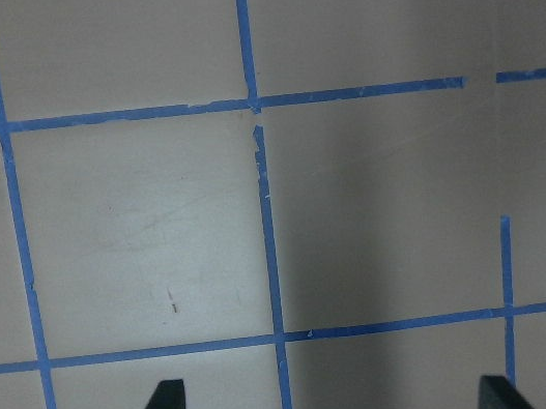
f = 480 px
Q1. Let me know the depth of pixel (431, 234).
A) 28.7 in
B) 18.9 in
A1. B)

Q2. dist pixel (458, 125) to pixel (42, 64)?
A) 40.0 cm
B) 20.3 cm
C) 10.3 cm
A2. A)

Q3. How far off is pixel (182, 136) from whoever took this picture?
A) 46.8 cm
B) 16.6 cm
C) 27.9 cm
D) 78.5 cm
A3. A)

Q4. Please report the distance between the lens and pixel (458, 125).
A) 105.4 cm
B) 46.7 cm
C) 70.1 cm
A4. B)

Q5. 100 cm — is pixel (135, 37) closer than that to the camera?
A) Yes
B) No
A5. A)

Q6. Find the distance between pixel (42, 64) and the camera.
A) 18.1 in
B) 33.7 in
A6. A)

